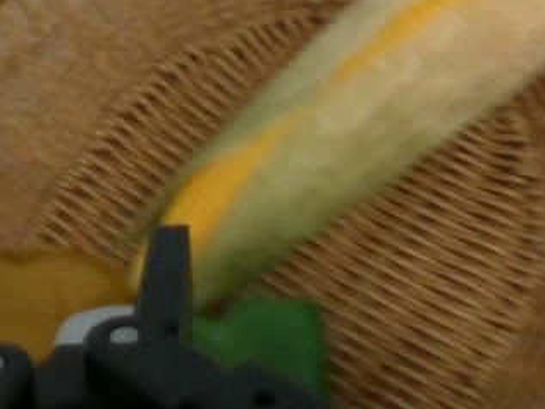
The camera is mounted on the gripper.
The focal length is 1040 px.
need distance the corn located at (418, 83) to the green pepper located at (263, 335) about 9 cm
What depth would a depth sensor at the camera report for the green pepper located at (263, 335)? about 30 cm
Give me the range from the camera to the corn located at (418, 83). about 31 cm
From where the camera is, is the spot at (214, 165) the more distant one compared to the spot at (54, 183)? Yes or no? no
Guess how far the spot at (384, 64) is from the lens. about 31 cm
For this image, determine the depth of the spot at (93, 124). about 40 cm
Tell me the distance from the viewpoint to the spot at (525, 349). about 35 cm
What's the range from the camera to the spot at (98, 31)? about 39 cm
